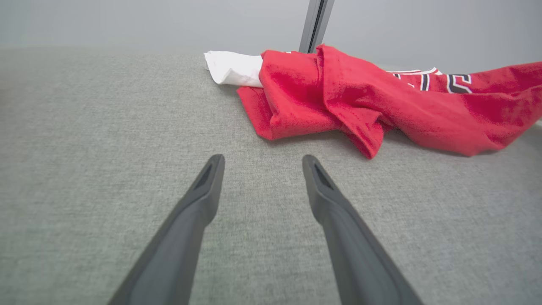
The garment located at (338, 93) is how far from the camera (cm)?
15.4cm
